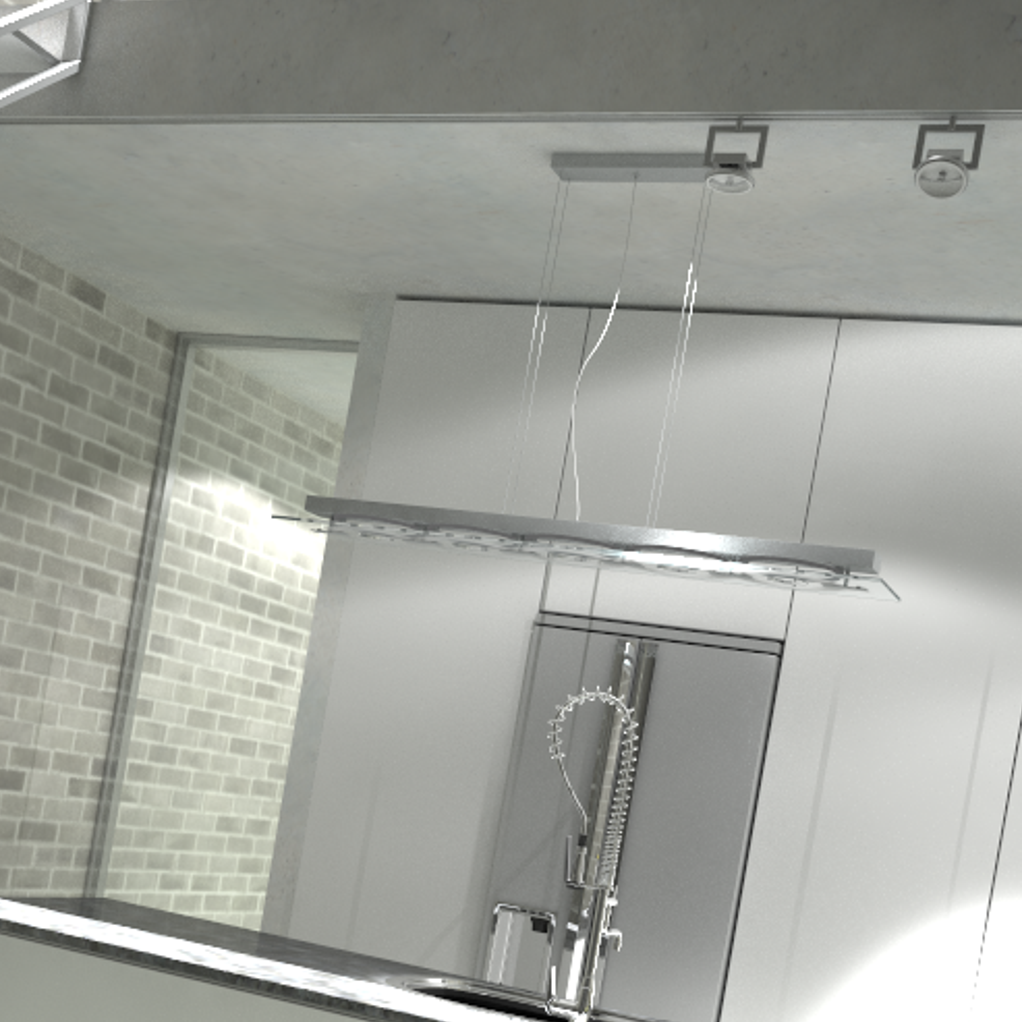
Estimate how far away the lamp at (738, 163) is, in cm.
401.7
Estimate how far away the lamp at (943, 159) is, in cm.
381.2
